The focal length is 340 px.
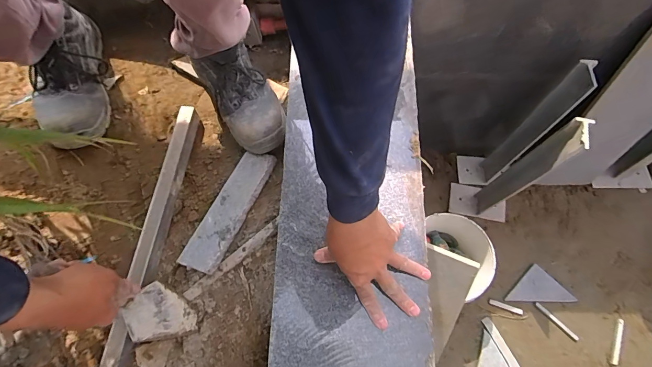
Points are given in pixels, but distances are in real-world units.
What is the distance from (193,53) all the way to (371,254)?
0.43 m

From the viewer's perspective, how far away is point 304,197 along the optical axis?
0.52 m

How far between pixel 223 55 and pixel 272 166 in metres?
0.21

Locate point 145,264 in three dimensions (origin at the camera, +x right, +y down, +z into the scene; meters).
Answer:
(-0.291, 0.131, 0.566)

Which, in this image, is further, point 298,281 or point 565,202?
point 565,202

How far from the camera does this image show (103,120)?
66.1 centimetres

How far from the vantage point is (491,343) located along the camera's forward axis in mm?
1421

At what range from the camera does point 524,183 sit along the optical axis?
127.7 cm

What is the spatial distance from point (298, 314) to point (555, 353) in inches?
58.82

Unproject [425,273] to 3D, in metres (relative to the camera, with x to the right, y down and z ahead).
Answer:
(0.136, 0.122, 0.463)

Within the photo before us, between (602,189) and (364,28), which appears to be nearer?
(364,28)

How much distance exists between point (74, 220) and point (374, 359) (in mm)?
541

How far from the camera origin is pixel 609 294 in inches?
59.88

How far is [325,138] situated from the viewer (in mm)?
284

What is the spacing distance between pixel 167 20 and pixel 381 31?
73.0 cm

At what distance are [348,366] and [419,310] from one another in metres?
0.12

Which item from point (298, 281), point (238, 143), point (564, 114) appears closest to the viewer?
point (298, 281)

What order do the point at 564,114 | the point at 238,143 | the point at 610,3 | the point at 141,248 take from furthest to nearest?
the point at 564,114 > the point at 610,3 > the point at 238,143 > the point at 141,248

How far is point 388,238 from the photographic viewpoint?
1.370 ft

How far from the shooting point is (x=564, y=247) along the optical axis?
160.8cm

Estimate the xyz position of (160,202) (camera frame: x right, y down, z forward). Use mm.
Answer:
(-289, 34, 612)

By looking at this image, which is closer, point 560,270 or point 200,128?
point 200,128

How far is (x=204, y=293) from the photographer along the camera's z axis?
571 millimetres
